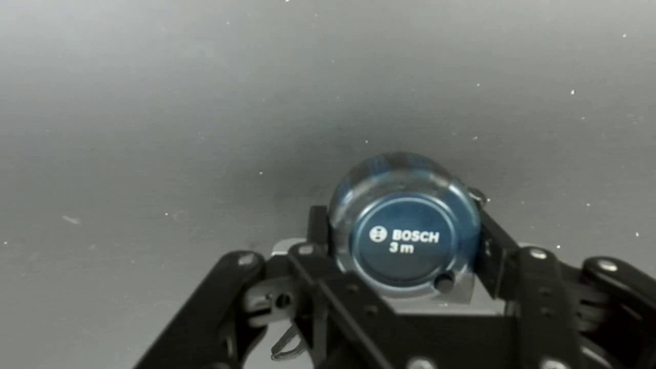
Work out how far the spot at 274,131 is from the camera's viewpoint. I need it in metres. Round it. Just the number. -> 0.22
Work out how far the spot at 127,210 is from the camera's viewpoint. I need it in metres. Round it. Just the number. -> 0.24
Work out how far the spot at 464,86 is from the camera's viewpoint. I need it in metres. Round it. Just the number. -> 0.20
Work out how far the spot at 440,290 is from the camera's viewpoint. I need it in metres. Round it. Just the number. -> 0.15
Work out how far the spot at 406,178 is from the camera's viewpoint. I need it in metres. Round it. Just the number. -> 0.14
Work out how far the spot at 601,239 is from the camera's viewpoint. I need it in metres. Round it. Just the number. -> 0.23
